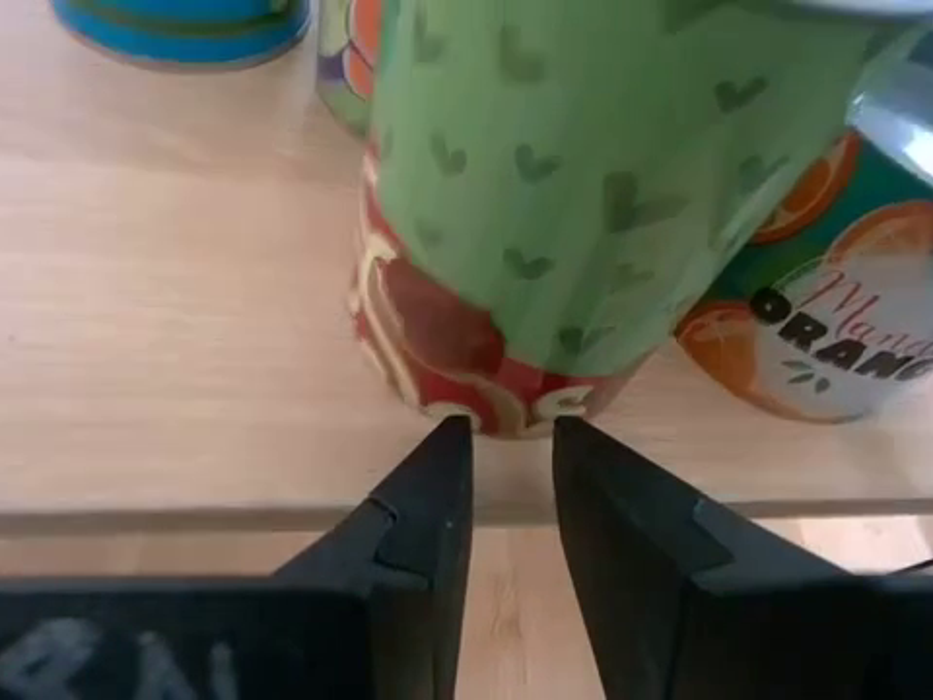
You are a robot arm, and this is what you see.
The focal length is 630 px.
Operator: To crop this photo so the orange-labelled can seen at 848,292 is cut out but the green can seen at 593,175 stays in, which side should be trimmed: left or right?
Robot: right
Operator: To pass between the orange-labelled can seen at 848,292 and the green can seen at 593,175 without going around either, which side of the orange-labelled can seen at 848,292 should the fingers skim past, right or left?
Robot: left
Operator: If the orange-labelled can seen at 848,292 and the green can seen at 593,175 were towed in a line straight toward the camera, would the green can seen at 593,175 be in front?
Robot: yes
